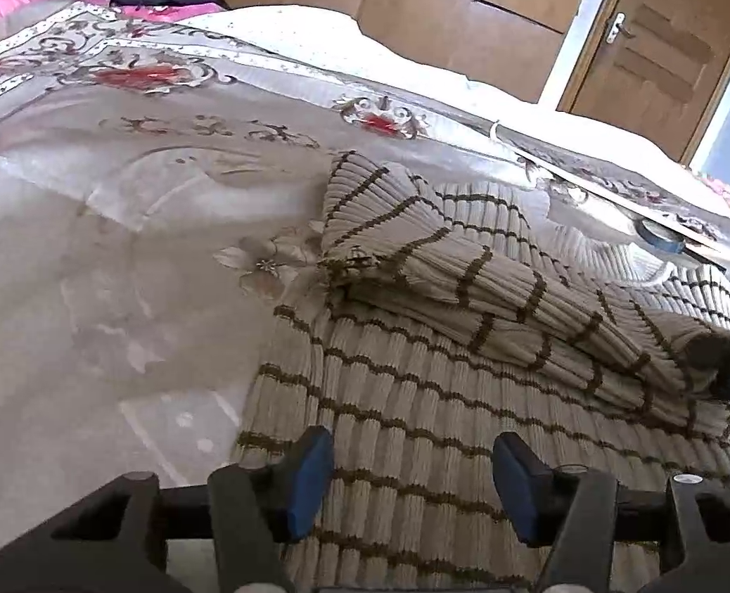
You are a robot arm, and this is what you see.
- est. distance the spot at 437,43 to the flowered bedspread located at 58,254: 204.4 cm
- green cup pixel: green cup not found
